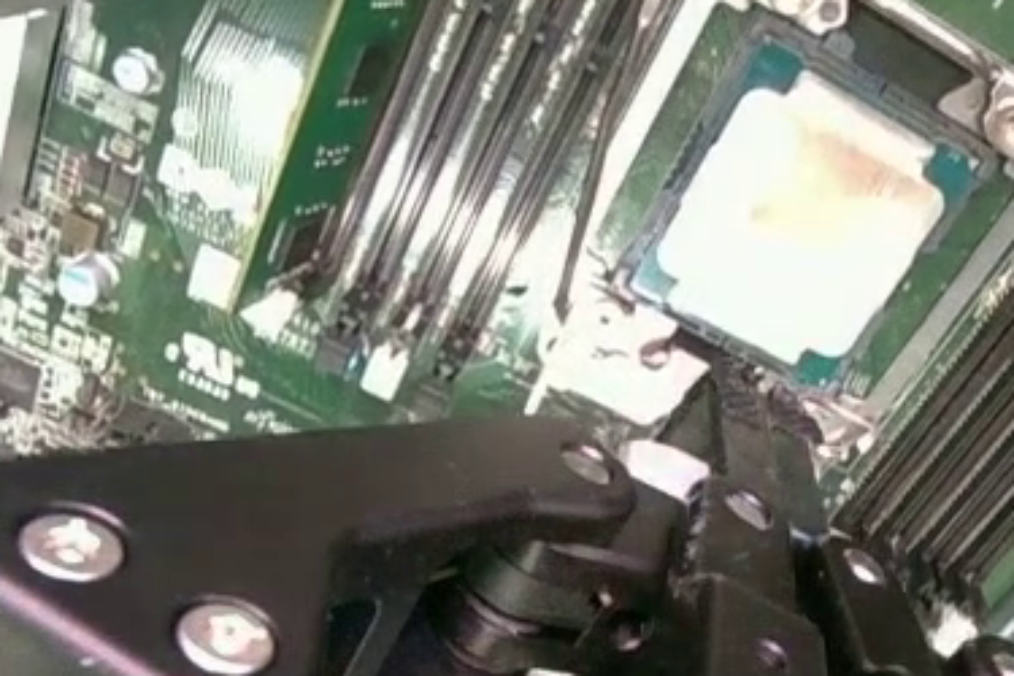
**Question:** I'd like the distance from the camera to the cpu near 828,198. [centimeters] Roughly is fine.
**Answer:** From the viewpoint of this photo, the cpu near 828,198 is 19 cm away.

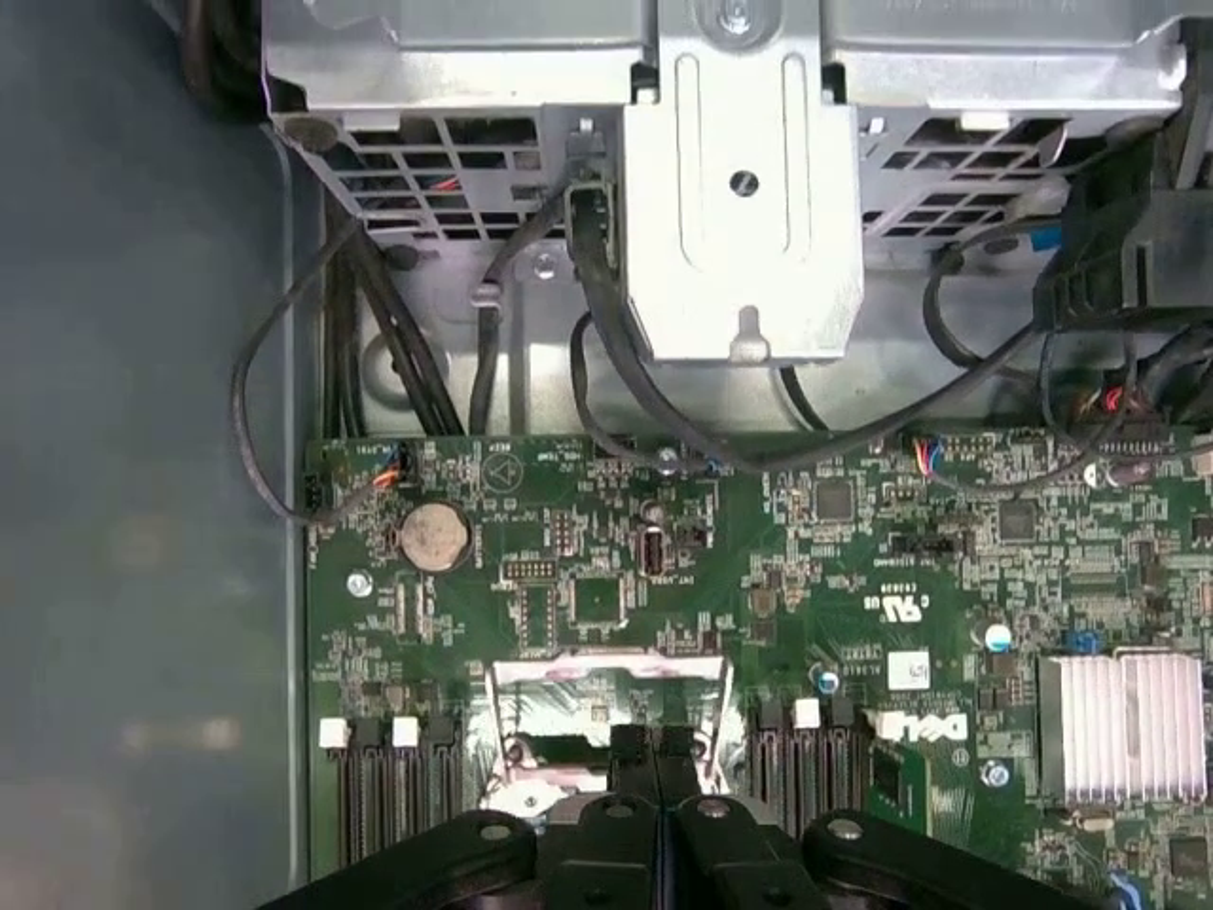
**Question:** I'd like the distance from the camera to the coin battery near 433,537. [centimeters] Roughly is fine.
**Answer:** From the viewpoint of this photo, the coin battery near 433,537 is 22 cm away.

